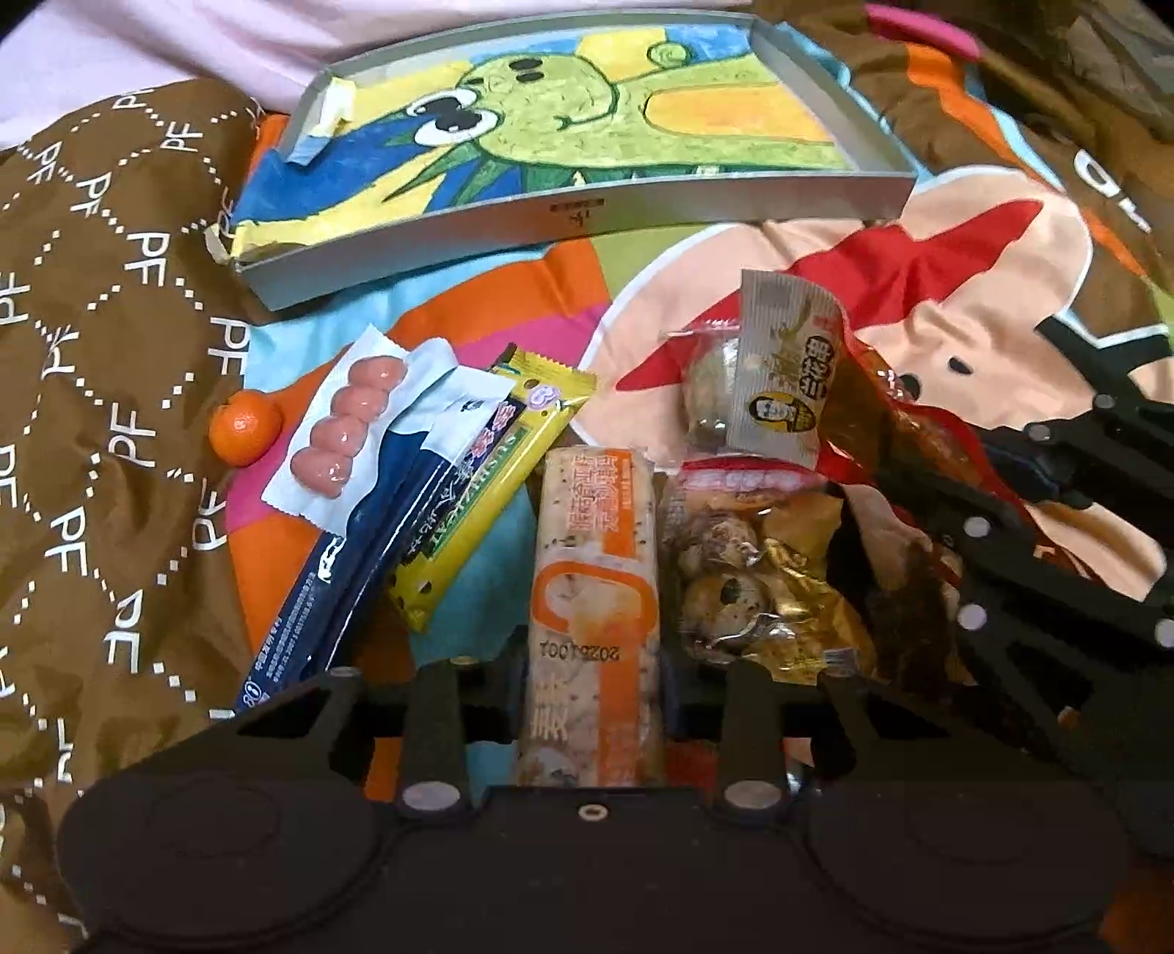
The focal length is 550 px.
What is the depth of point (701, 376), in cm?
22.4
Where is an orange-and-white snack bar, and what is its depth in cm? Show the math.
Pixel: (593, 586)
Edges: (530, 617), (659, 617)
Size in the image = 659 - 530 = 129 px
Physical size: about 3.2 cm
Distance from the camera = focal length * physical size / size in the image = 550 * 3.2 / 129 = 13.6 cm
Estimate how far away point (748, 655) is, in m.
0.165
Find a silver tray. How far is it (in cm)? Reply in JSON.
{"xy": [587, 213], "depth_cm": 22.4}
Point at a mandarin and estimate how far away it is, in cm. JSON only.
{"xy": [244, 427], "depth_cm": 20.4}
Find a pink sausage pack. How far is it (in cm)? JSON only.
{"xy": [349, 434], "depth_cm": 19.5}
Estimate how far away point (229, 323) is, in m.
0.229
